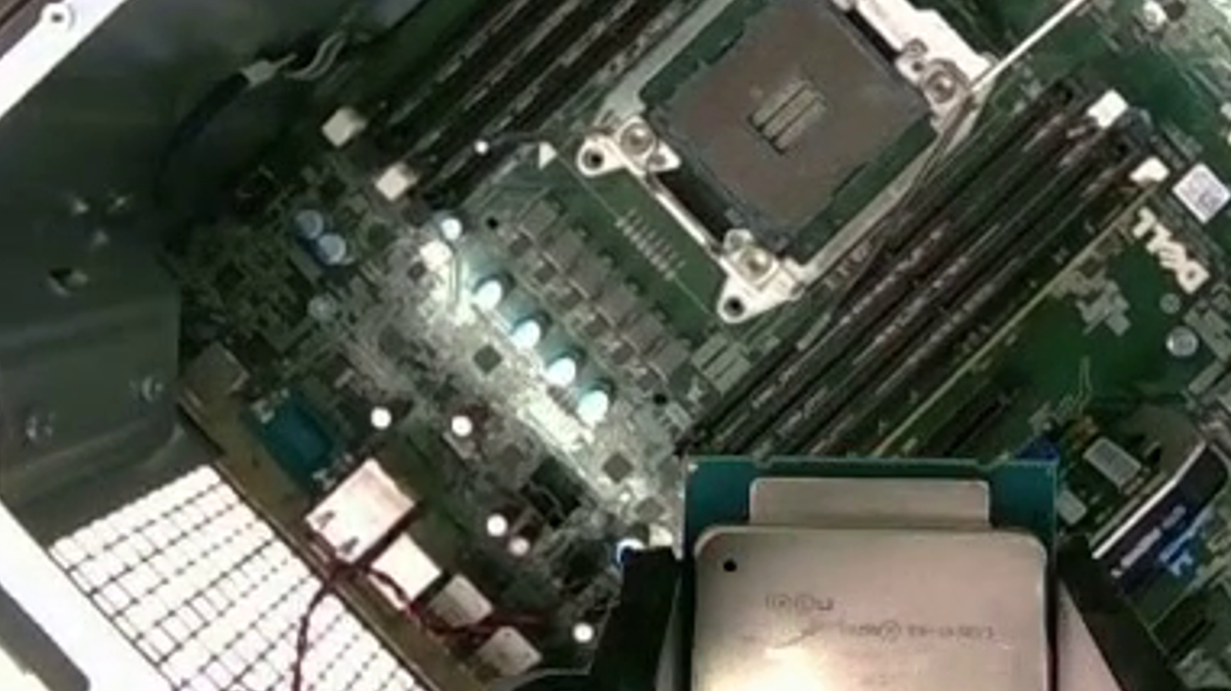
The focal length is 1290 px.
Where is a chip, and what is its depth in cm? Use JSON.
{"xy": [796, 108], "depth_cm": 34.9}
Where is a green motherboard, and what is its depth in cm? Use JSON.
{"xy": [899, 108], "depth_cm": 34.9}
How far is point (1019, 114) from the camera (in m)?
0.35
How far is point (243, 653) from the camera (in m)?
0.26
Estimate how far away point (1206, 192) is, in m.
0.35
